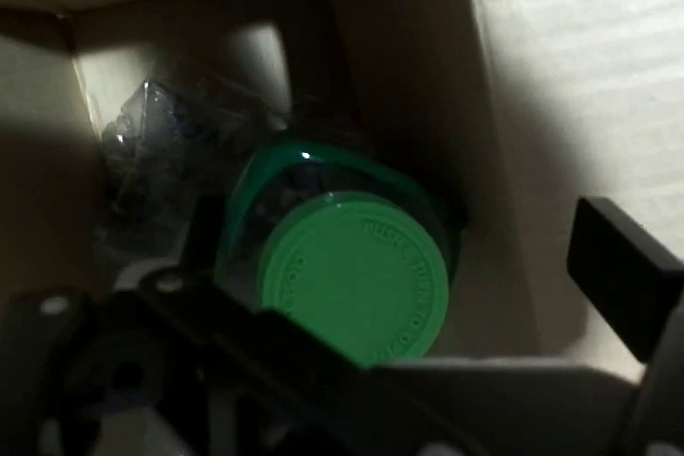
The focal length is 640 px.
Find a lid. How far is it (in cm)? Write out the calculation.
Position in the image: (352, 274)
Opposite edges: (277, 226), (441, 323)
Size in pixels = sqrt((441 - 277)^2 + (323 - 226)^2) = 191 px
Actual size: about 5.8 cm
Depth = focal length * actual size / size in pixels = 640 * 5.8 / 191 = 19.4 cm
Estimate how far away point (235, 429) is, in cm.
10.0
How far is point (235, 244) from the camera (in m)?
0.21
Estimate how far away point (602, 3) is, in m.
0.17
